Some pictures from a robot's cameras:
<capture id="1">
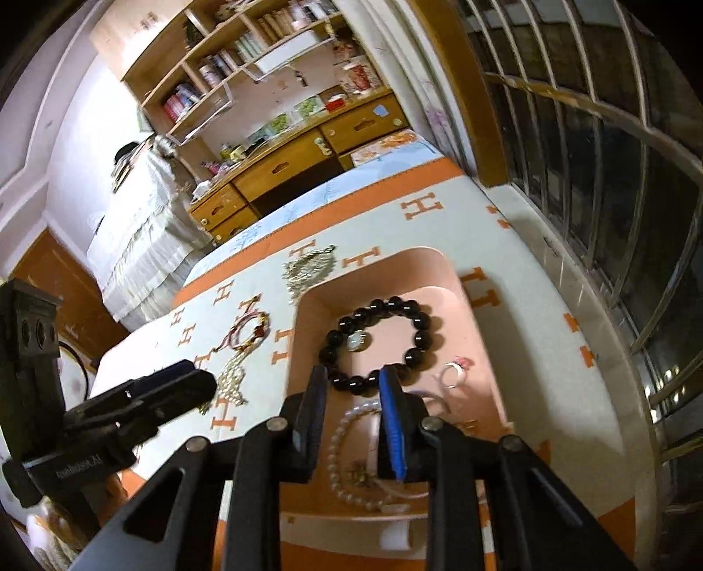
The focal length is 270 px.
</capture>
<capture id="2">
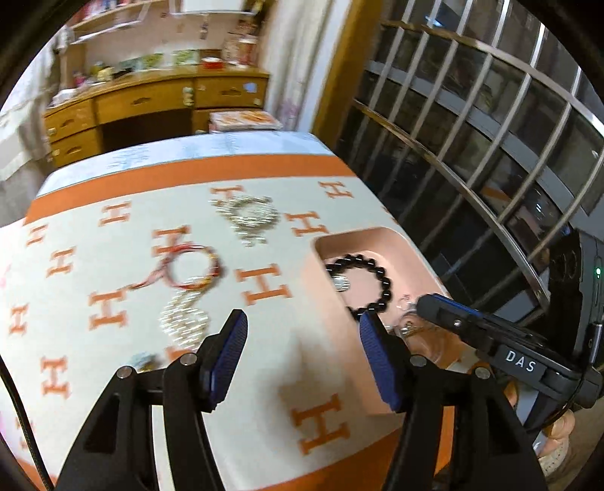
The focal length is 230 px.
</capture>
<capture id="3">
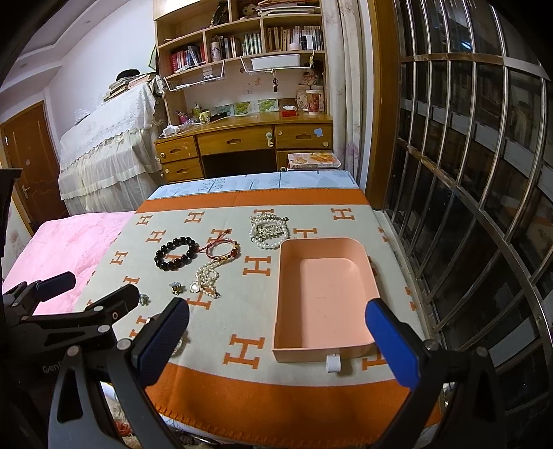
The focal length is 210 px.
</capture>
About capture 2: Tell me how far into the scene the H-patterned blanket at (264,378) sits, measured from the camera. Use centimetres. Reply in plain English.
Somewhere near 17.8 centimetres.
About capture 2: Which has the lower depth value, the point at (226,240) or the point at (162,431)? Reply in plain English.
The point at (162,431).
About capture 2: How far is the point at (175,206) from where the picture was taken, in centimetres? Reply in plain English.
Close to 27.6 centimetres.
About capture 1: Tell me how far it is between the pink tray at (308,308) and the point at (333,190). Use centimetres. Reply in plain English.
Approximately 32.0 centimetres.
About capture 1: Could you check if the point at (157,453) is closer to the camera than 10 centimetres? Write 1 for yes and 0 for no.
0
